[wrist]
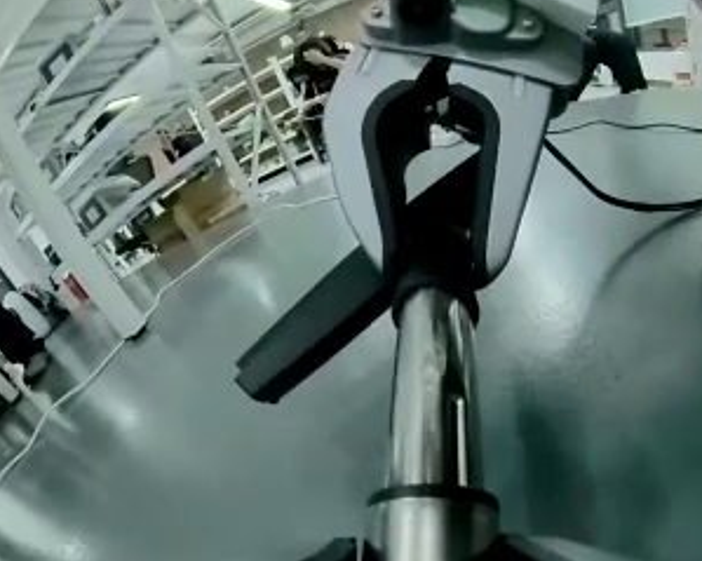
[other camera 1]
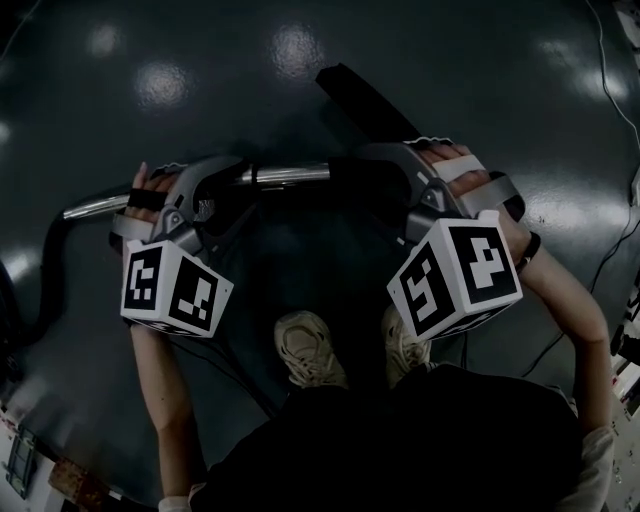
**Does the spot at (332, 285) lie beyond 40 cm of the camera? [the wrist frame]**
no

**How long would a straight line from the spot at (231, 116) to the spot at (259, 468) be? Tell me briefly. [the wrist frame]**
Best guess: 737.2 cm.

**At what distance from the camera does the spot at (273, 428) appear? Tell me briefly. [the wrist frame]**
Around 31.4 cm.

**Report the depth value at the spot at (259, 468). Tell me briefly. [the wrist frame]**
Depth: 27.7 cm.

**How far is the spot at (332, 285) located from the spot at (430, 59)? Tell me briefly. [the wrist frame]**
Best guess: 13.4 cm.

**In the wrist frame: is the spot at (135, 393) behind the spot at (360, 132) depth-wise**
yes

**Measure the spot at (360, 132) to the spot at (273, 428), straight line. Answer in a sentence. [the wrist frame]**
I'd say 26.0 cm.

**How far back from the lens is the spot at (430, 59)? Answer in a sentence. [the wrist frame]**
That's 17.3 cm.

